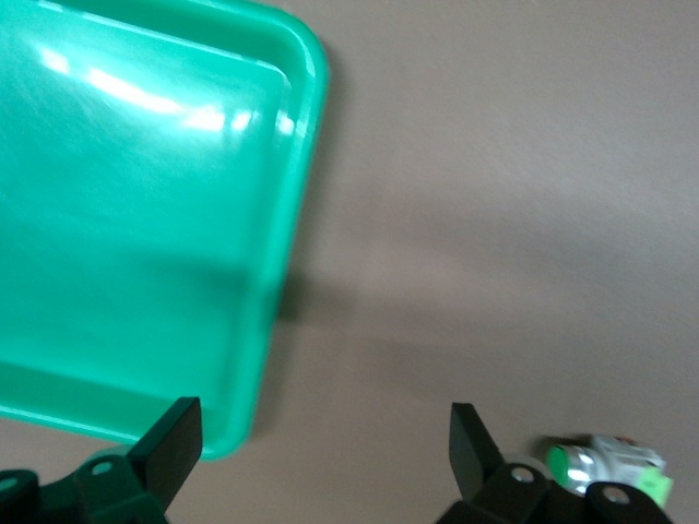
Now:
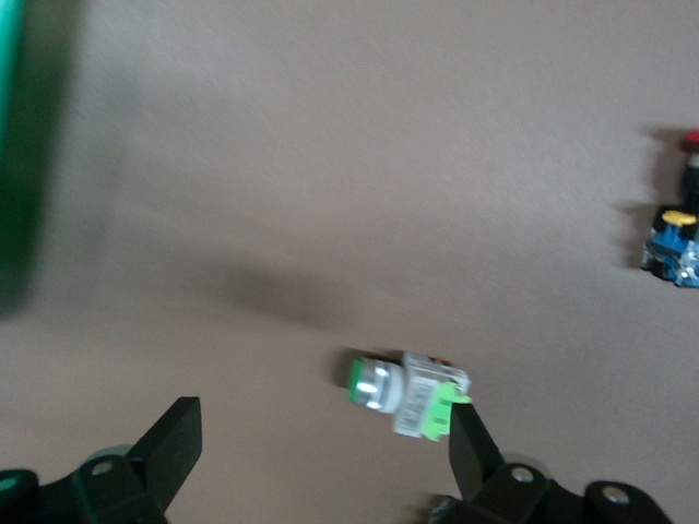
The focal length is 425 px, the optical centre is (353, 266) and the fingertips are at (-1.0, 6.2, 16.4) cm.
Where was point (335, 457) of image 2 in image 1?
out of view
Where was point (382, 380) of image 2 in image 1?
[589, 467]
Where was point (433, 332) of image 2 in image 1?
[617, 415]
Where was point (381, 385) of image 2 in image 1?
[590, 472]
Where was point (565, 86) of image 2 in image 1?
out of view
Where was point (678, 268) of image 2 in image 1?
out of view
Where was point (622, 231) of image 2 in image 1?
out of view
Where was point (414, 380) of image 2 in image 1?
[619, 467]
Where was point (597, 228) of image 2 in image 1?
out of view
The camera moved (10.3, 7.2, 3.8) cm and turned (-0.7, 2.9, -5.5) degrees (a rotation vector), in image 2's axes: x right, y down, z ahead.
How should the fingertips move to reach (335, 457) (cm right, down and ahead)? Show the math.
In image 1: out of view, so can't triangulate
Depth by eye ≈ 26.8 cm
Right of the camera ≈ -1.1 cm
Down from the camera ≈ 12.2 cm
From the fingertips = (right, down, depth) − fingertips = (-1.1, 12.2, 26.8) − (-1.0, 6.2, 16.4) = (-0.1, 6.0, 10.4) cm
Would closing now pinch that exact spot? no
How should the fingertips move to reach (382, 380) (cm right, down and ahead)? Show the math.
In image 1: (589, 467)
Lens distortion: small
Corrected for the turn = (589, 467) rotated by (0.7, -2.9, 5.5) degrees = (541, 476)
Parallax in x = 541 − 382 = 159 px
Pixels from centre = 541 − 353 = 188 px
Depth = (focal length × move right − pixels from centre × move ahead) / parallax = (425 × 10.3 − 188 × 3.8) / 159 = (4377.5 − 714.4) / 159 = 3663.1 / 159 = 23.0 cm
Right of the camera = (x − centre x) × depth / focal length = (382 − 353) × 23.0 / 425 = 1.6 cm
Down from the camera = (y − centre y) × depth / focal length = (380 − 266) × 23.0 / 425 = 6.2 cm
From the fingertips = (right, down, depth) − fingertips = (1.6, 6.2, 23.0) − (-1.0, 6.2, 16.4) = (2.6, 0.0, 6.6) cm
Would closing now pinch that exact spot? no
